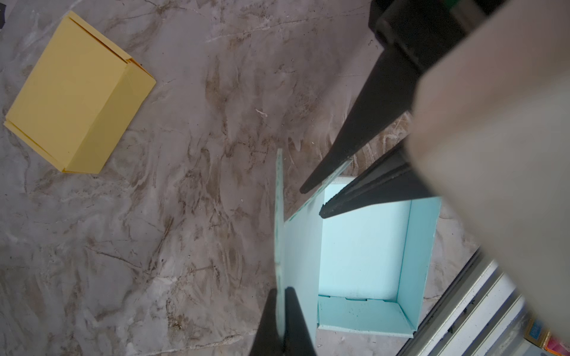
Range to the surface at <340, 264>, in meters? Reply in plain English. The surface at <340, 264> appears at a camera distance of 0.250 meters.
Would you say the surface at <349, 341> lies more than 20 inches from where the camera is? no
